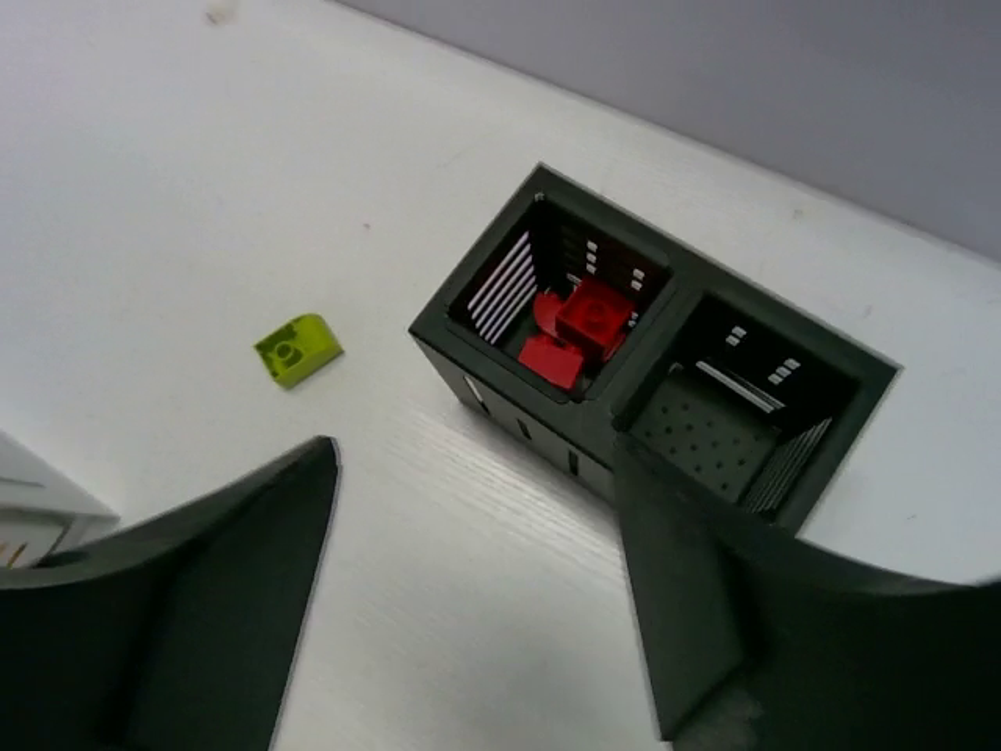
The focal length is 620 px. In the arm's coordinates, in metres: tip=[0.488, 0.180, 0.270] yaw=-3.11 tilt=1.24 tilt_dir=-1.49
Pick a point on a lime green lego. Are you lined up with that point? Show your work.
Lime green lego: pixel (304, 344)
Spot straight below the gripper: (537, 548)
Gap right in the image: about -0.154 m
Gap up in the image: about 0.131 m
Image right, in the arm's axes = (cos(yaw), sin(yaw)) = (cos(-3.11), sin(-3.11)) = (-1.000, -0.032)
Image up, in the arm's axes = (-sin(yaw), cos(yaw)) = (0.032, -1.000)
Move = gap right * image right + gap up * image up = -0.154 * (-1.000, -0.032) + 0.131 * (0.032, -1.000) = (0.158, -0.126) m
Goal = tip + move = (0.488, 0.180) + (0.158, -0.126) = (0.646, 0.054) m
Distance to move = sqrt(0.158^2 + (-0.126)^2) = 0.202 m
Lined up (within 0.02 m)? 0.202 >= 0.02, so no
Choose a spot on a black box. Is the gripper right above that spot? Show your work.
Black box: pixel (745, 391)
Spot straight below the gripper: (537, 548)
Gap right in the image: about 0.120 m
Gap up in the image: about 0.079 m
Image right, in the arm's axes = (cos(yaw), sin(yaw)) = (cos(-3.11), sin(-3.11)) = (-1.000, -0.032)
Image up, in the arm's axes = (-sin(yaw), cos(yaw)) = (0.032, -1.000)
Move = gap right * image right + gap up * image up = 0.120 * (-1.000, -0.032) + 0.079 * (0.032, -1.000) = (-0.117, -0.083) m
Goal = tip + move = (0.488, 0.180) + (-0.117, -0.083) = (0.371, 0.097) m
Distance to move = sqrt((-0.117)^2 + (-0.083)^2) = 0.143 m
Lined up (within 0.02 m)? 0.143 >= 0.02, so no
